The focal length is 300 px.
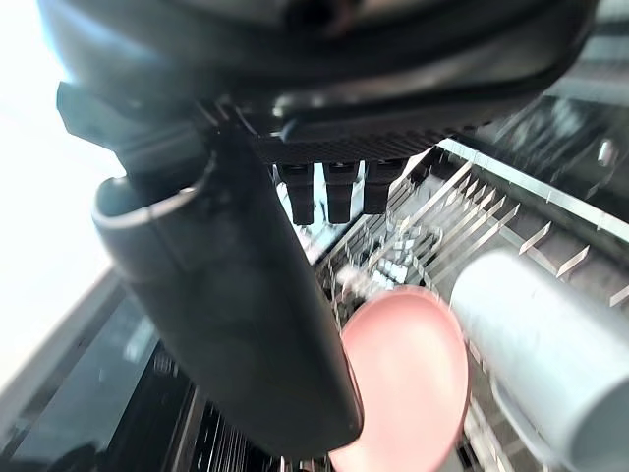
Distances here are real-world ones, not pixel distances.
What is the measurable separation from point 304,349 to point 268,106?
0.050m

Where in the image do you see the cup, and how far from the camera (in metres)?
(537, 344), 0.161 metres

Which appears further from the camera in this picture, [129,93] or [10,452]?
[10,452]

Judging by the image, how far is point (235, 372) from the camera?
2.56 inches

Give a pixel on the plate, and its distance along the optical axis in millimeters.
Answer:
(408, 369), 320 millimeters

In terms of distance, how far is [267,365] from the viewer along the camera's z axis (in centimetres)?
6.5

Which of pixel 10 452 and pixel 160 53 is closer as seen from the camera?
pixel 160 53

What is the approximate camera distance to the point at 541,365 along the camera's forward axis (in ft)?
0.510

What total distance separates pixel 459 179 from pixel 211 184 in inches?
18.44

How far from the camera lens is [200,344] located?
61mm

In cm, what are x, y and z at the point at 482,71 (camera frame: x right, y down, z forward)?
(2.5, -2.7, 4.6)

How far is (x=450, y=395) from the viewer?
26.6 centimetres

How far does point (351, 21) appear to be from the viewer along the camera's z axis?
0.040 meters

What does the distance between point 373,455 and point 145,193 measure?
1.121ft

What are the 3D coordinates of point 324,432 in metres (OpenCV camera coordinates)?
(0.001, 0.050, 0.079)

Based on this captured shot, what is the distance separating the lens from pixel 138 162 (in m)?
0.050

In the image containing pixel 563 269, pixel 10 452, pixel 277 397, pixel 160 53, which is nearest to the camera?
pixel 160 53

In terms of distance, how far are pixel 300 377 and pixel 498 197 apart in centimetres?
39.9

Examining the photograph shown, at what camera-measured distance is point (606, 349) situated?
0.453 feet
